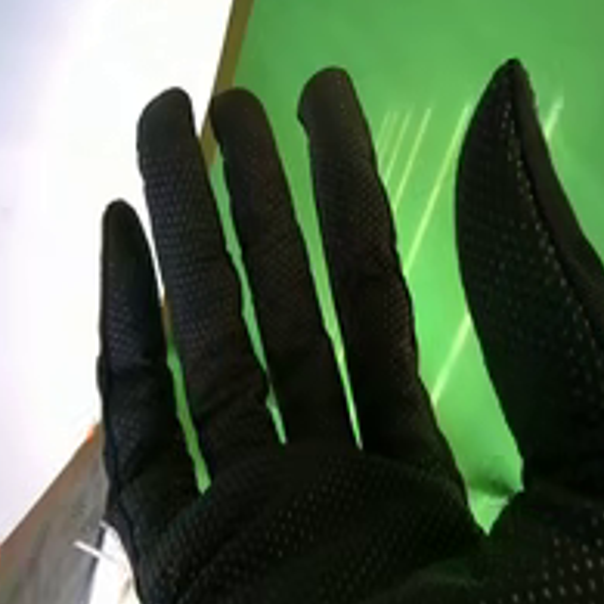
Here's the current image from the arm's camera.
How far does the camera sit from the spot at pixel [410, 54]? (in millimetres)
727

What distance separates the spot at pixel [444, 205] from the camera? (in millimetres)
750

At what distance from the camera does the spot at pixel [574, 181] appear? (in millimetres)
673

How far into the scene is the spot at pixel [419, 236], counting from the camera? (in millimetres)
774

I'm checking: the spot at pixel [413, 137] further than 320 millimetres from the camera? Reply YES or NO.
YES.

Estimate how far the spot at pixel [574, 181] lies from the spot at pixel [444, 205] in the physical scene. (in millimetres)
250

